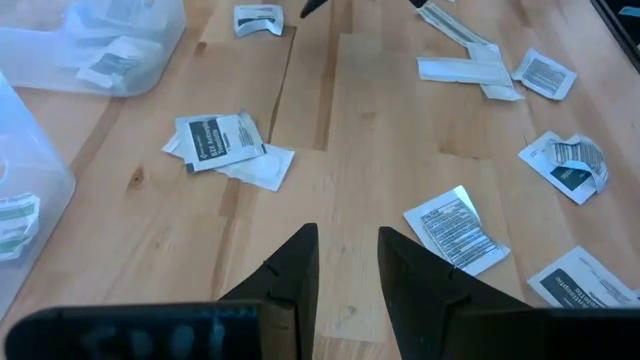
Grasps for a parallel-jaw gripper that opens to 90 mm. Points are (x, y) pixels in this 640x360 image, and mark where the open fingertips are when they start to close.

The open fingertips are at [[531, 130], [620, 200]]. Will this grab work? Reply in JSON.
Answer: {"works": false, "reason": "slips"}

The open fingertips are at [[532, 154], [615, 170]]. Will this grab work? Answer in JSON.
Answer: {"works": true}

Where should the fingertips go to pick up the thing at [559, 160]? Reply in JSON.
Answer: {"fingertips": [[526, 160], [622, 162]]}

